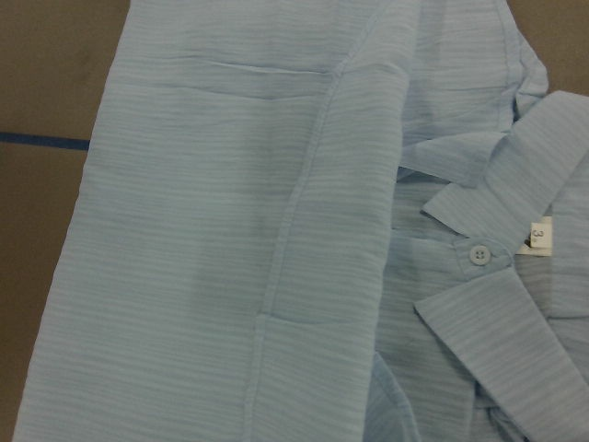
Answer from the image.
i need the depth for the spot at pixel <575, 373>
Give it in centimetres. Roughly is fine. 24 centimetres, roughly.
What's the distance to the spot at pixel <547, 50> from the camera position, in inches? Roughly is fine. Roughly 12 inches.
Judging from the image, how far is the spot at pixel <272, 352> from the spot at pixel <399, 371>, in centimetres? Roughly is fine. Approximately 8 centimetres.
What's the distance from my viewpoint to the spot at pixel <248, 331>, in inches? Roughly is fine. That's 11 inches.
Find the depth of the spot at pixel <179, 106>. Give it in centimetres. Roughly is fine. It's 36 centimetres away.
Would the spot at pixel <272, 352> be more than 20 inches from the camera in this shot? No.
